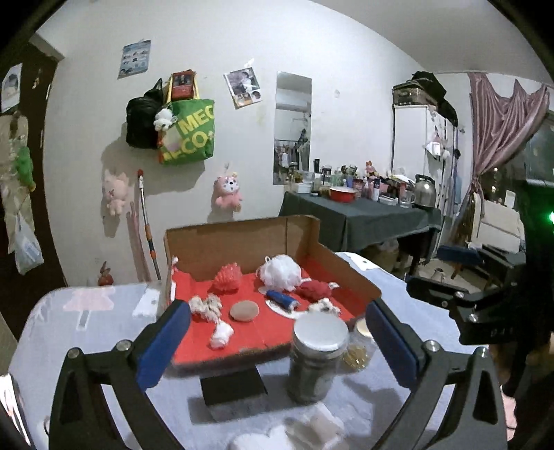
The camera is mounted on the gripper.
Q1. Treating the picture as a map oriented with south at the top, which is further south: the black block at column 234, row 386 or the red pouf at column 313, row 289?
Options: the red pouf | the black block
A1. the red pouf

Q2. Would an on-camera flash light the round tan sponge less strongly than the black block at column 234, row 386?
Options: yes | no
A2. yes

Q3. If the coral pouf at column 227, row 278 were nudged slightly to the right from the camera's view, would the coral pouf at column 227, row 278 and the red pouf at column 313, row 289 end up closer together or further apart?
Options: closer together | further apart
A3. closer together

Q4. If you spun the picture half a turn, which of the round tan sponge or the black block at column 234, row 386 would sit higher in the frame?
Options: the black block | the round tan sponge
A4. the black block

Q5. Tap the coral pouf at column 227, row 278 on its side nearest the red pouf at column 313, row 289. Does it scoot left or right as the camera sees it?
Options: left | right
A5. left

